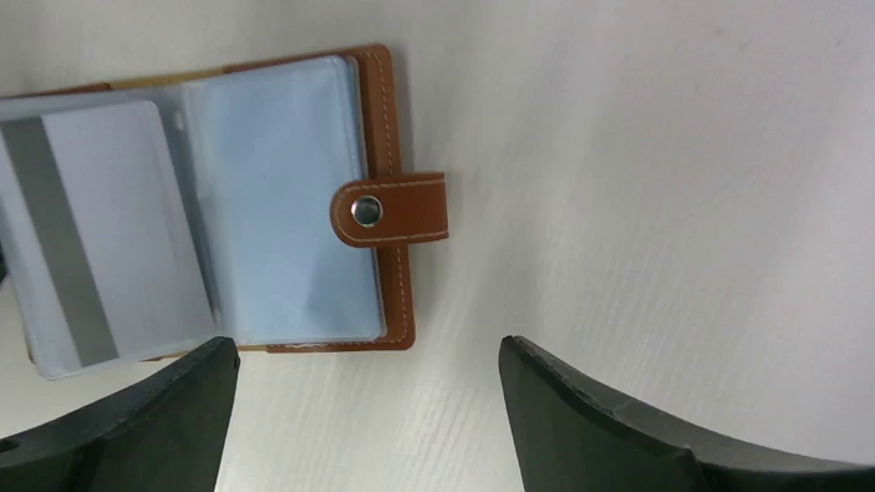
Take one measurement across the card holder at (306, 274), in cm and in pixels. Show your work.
Physical size ≈ 14.8 cm
Edge pixels: (6, 250), (443, 189)
Size in pixels = √((443 - 6)² + (250 - 189)²) = 441 px
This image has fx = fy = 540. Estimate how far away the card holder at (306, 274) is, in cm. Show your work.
Depth = focal length × physical size / size in pixels = 540 × 14.8 / 441 = 18.1 cm
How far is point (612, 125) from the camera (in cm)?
18.1
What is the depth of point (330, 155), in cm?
18.0
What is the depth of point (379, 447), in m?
0.217
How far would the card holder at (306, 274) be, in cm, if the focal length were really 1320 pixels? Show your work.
Depth = focal length × physical size / size in pixels = 1320 × 14.8 / 441 = 44.3 cm
